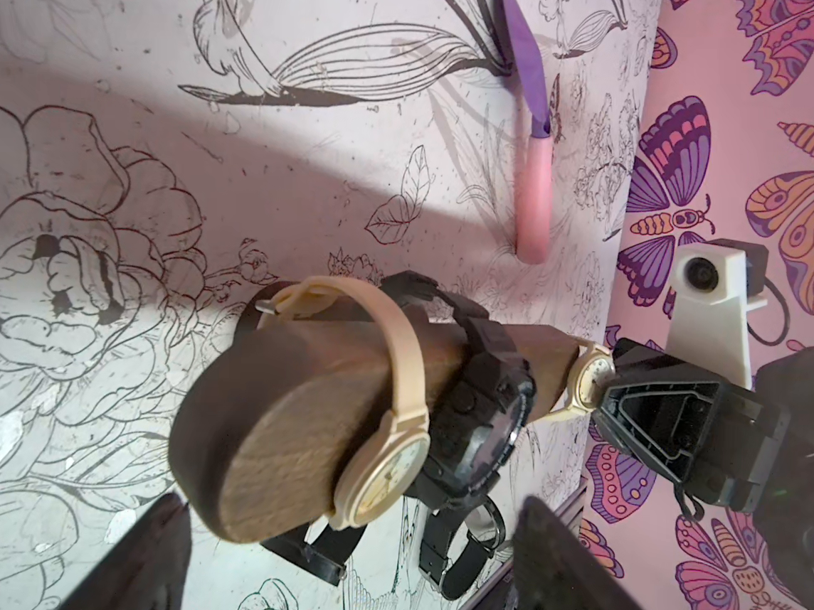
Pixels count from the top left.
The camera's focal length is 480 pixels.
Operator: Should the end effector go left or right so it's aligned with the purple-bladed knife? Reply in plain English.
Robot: To bring the tool in line with the purple-bladed knife, nudge it right.
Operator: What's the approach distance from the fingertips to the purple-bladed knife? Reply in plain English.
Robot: For the fingertips to be even with the purple-bladed knife, the arm must advance 29.3 centimeters.
